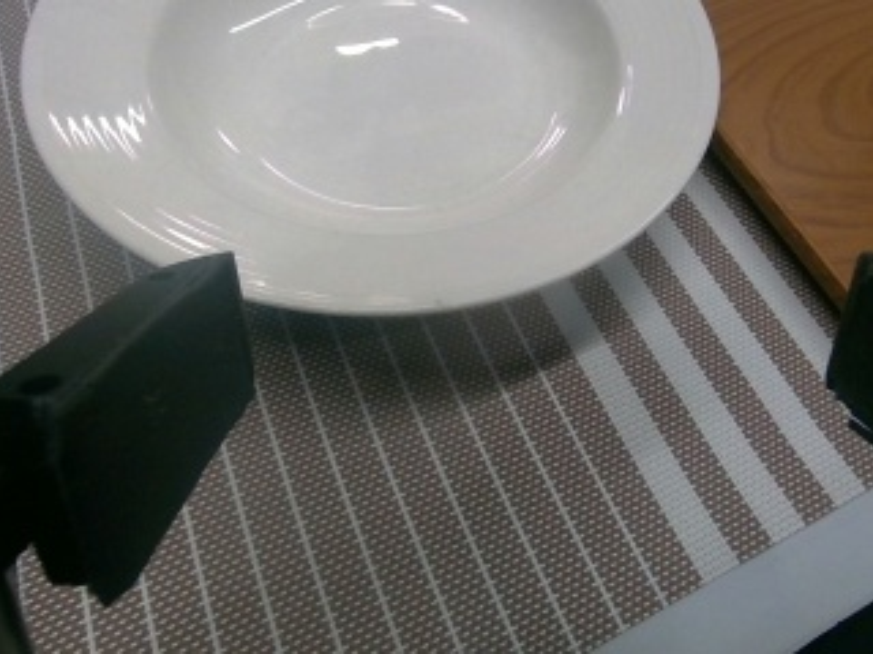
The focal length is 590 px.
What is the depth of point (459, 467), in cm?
16.1
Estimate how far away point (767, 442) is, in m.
0.17
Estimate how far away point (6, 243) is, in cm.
17.8
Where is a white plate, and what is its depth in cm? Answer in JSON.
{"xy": [418, 148], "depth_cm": 20.3}
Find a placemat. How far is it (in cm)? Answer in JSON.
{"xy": [503, 470], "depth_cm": 16.2}
